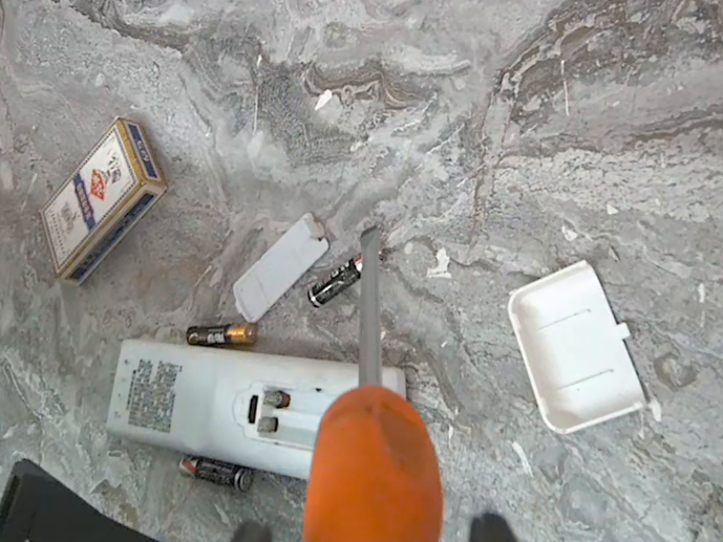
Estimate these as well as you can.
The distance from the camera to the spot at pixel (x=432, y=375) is 0.320 m.
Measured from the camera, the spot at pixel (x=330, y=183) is 0.371 m away.
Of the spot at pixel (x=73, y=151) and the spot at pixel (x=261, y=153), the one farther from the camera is the spot at pixel (x=73, y=151).
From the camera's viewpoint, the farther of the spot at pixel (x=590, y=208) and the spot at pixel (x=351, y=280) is the spot at pixel (x=351, y=280).
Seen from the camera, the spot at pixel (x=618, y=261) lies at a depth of 0.284 m.
